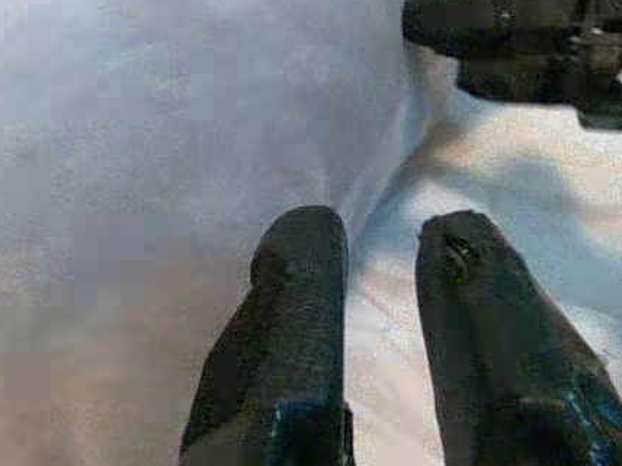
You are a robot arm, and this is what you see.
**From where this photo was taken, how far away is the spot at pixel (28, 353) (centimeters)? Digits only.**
13.3

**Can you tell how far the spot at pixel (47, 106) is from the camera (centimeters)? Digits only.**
14.2

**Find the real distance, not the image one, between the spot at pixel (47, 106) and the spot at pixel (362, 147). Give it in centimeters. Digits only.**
10.9

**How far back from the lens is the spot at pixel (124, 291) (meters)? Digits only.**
0.139

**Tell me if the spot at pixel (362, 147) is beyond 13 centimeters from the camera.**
Yes

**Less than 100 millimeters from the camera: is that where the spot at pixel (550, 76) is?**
No

